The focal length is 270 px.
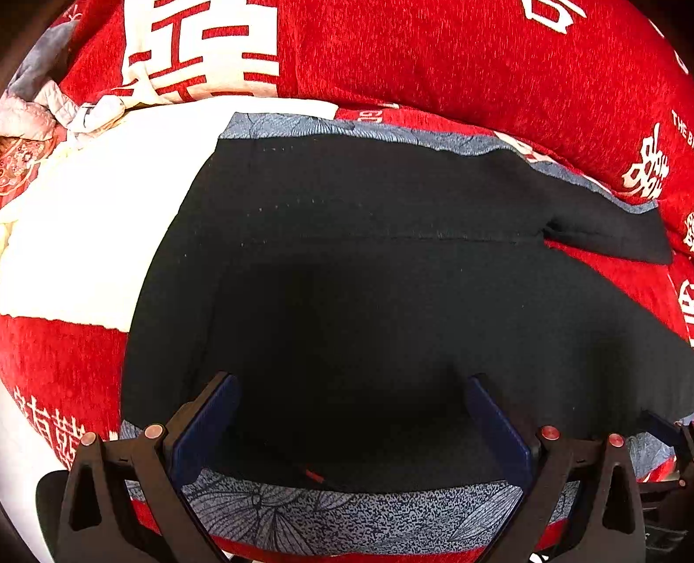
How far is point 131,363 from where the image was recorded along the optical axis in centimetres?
12.6

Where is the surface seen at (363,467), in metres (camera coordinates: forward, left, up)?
(0.101, -0.007, -0.083)

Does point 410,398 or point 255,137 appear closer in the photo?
point 410,398

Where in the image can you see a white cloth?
[98, 207]

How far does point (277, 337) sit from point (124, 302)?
129 mm

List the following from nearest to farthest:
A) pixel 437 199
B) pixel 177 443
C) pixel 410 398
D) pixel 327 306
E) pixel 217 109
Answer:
pixel 177 443
pixel 410 398
pixel 327 306
pixel 437 199
pixel 217 109

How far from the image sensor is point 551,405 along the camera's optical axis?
0.363 feet

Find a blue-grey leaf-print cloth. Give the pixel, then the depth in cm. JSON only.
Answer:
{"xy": [348, 518], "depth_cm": 8.7}

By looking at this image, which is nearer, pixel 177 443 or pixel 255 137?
pixel 177 443

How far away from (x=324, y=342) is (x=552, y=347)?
135mm

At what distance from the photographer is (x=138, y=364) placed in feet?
0.413

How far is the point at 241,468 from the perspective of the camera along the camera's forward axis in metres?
0.101

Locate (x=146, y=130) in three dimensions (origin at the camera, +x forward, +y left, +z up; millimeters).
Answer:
(256, 280, 216)

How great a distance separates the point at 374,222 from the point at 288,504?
0.162 m

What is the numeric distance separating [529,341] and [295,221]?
16.1cm

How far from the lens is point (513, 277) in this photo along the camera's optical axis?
0.467 feet

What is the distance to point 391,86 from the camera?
0.303m

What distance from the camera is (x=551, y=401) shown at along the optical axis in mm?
112

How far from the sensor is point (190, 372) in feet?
0.410
